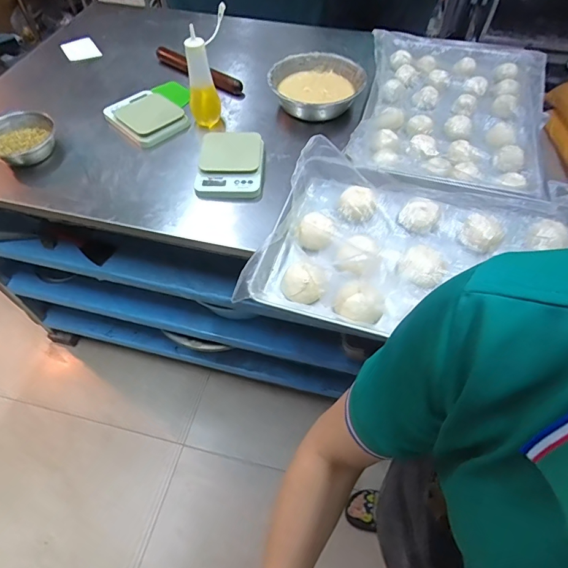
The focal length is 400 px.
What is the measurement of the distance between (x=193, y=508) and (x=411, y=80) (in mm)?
1394

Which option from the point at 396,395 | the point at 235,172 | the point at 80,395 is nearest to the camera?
the point at 396,395

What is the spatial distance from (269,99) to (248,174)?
32.0 cm

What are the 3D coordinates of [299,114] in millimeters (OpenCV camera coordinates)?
(38, -432, 1023)

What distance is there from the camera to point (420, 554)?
67.5 cm

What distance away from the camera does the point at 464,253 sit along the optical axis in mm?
757

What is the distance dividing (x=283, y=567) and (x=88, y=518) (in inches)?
44.28

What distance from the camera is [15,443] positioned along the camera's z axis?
137.8 centimetres

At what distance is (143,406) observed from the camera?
1466 millimetres

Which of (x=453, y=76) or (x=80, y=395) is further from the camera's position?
(x=80, y=395)

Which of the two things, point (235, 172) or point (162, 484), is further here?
point (162, 484)

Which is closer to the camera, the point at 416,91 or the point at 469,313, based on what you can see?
the point at 469,313

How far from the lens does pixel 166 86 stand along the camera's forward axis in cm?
118.7

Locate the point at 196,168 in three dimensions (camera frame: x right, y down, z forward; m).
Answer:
(-0.199, -0.261, 0.912)

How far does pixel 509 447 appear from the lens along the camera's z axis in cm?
23.0

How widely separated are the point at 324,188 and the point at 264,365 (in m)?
0.685

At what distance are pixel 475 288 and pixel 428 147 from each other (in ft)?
2.495

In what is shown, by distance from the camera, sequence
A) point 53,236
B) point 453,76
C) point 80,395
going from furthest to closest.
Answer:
1. point 80,395
2. point 53,236
3. point 453,76

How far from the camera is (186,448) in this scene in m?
1.334

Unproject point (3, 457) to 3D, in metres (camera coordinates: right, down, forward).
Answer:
(-0.946, 0.584, 1.353)

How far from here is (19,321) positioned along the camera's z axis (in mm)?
1618

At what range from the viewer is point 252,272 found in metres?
0.697

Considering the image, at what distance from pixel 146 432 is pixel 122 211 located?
2.960ft
